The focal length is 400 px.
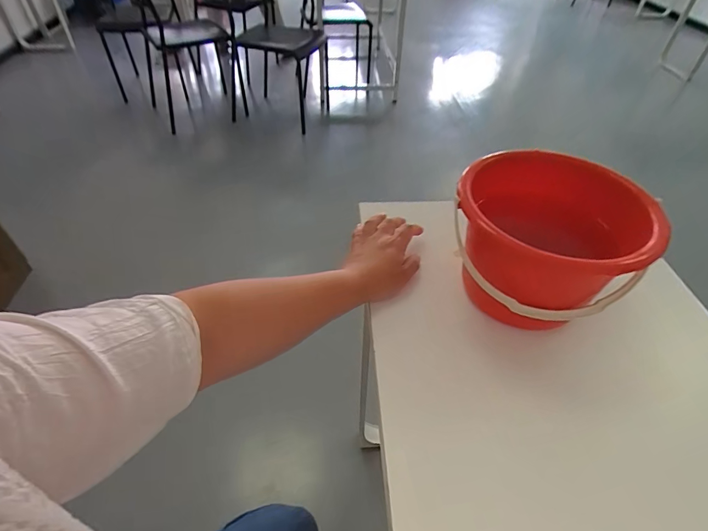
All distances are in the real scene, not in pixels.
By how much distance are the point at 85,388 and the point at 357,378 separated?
0.835 metres

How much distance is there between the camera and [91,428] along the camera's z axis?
22.9 cm

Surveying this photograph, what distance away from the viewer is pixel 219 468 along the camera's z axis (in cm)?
108.5

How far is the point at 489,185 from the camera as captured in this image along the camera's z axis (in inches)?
18.33

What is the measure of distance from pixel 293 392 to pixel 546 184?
82.7 centimetres

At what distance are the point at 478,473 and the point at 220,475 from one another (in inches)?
28.34

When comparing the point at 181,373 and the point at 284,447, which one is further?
the point at 284,447

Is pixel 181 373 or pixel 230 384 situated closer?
pixel 181 373

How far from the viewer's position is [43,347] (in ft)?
0.723

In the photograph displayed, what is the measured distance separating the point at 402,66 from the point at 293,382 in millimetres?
2019

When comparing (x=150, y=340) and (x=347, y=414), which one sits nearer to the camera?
(x=150, y=340)

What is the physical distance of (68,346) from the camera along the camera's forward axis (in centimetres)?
23.3

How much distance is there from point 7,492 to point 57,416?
41mm

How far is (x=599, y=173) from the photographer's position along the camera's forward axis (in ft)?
1.379

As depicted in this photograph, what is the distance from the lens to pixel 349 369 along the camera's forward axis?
100.7 centimetres

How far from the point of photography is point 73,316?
0.849 feet

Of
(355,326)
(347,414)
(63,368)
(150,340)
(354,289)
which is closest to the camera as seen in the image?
(63,368)

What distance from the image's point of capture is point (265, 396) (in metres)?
1.057

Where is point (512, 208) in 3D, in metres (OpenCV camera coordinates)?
(0.182, -0.066, 0.460)

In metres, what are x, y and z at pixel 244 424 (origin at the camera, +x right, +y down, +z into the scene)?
(-0.296, 0.432, 1.082)

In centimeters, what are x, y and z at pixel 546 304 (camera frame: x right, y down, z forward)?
(19.0, 3.8, 39.4)

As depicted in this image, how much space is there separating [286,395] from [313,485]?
0.261 m

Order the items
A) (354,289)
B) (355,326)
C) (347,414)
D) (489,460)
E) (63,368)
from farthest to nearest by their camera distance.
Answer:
(347,414), (355,326), (489,460), (354,289), (63,368)
